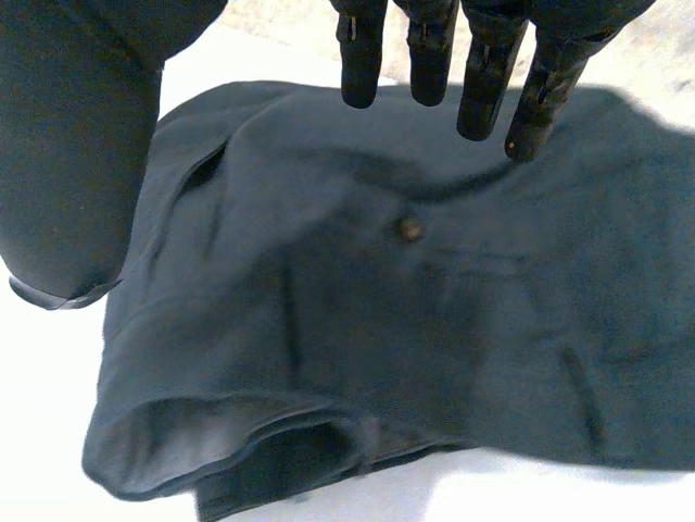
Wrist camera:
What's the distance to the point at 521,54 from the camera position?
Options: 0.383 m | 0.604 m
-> 0.604 m
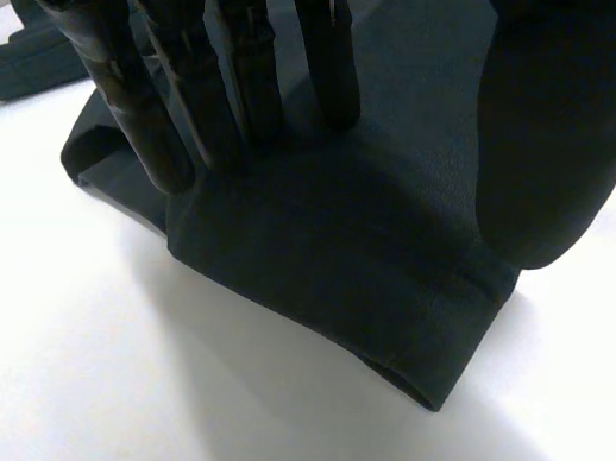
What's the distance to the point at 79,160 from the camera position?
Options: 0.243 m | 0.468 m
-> 0.243 m
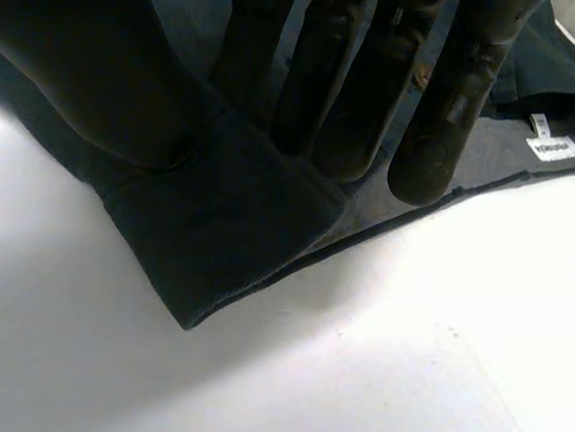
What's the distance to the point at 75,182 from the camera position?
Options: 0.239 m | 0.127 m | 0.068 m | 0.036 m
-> 0.127 m
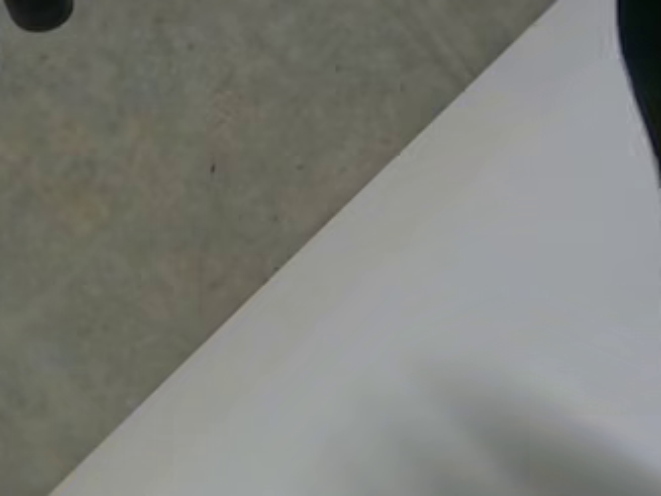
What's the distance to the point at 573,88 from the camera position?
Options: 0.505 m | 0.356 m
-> 0.505 m
